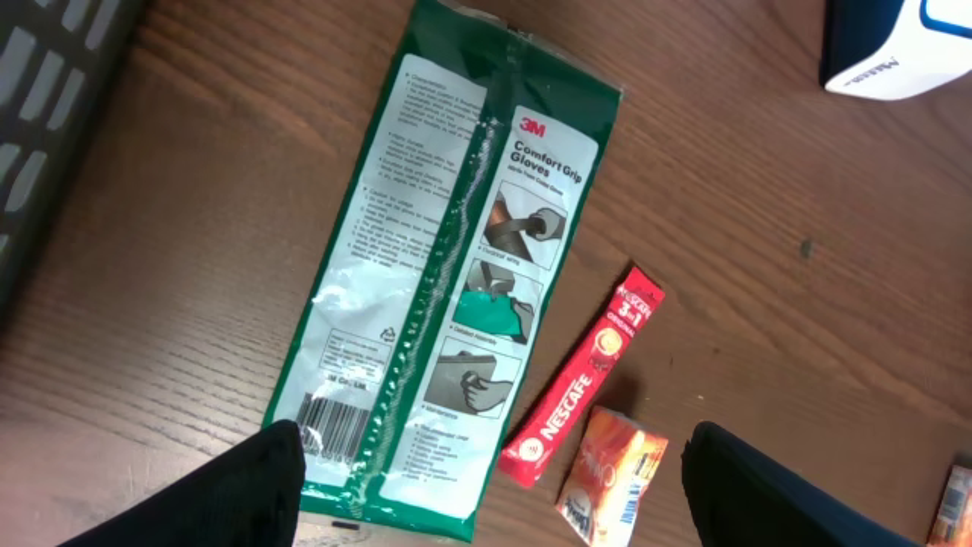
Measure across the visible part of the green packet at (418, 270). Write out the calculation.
Real size ≈ 13.1 cm
Opposite edges: (330, 240), (543, 313)
Apparent size = sqrt((543 - 330)^2 + (313 - 240)^2) = 225 px
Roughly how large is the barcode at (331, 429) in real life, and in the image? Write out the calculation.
Real size ≈ 3.5 cm
Opposite edges: (297, 420), (360, 438)
Apparent size = sqrt((360 - 297)^2 + (438 - 420)^2) = 66 px
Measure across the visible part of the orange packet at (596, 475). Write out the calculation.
Real size ≈ 4.6 cm
Opposite edges: (572, 466), (641, 494)
Apparent size = sqrt((641 - 572)^2 + (494 - 466)^2) = 74 px
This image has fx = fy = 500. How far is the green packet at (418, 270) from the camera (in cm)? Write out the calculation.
Distance = focal length * real size / apparent size = 500 * 13.1 / 225 = 29.1 cm
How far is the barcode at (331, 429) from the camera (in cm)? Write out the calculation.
Distance = focal length * real size / apparent size = 500 * 3.5 / 66 = 26.5 cm
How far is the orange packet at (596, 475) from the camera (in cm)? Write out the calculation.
Distance = focal length * real size / apparent size = 500 * 4.6 / 74 = 31.1 cm
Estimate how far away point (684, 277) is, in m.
0.35
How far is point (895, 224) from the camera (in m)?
0.40
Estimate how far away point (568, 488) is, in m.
0.32
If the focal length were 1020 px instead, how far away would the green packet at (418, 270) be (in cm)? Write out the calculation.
Distance = focal length * real size / apparent size = 1020 * 13.1 / 225 = 59.4 cm
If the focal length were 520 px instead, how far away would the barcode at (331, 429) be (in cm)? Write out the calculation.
Distance = focal length * real size / apparent size = 520 * 3.5 / 66 = 27.6 cm
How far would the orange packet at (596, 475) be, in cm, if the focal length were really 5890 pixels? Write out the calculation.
Distance = focal length * real size / apparent size = 5890 * 4.6 / 74 = 366.1 cm
